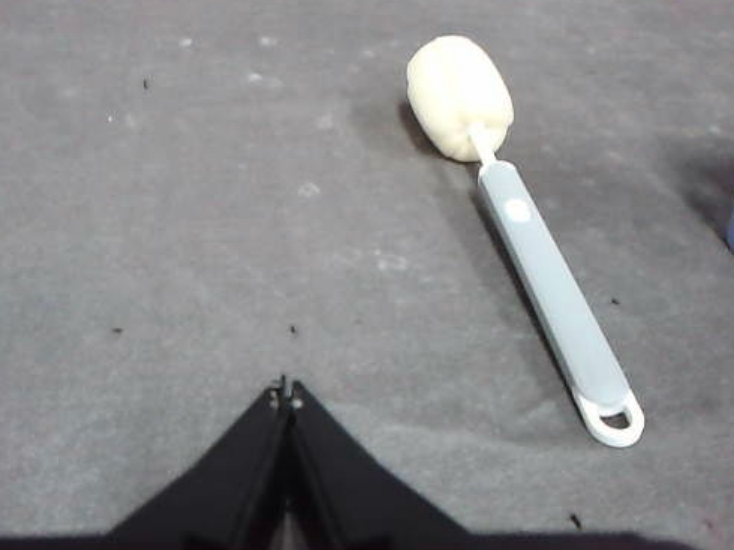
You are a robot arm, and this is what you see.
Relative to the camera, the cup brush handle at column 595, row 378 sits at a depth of 25.2 cm.
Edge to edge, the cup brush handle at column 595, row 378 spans 1.9 cm.
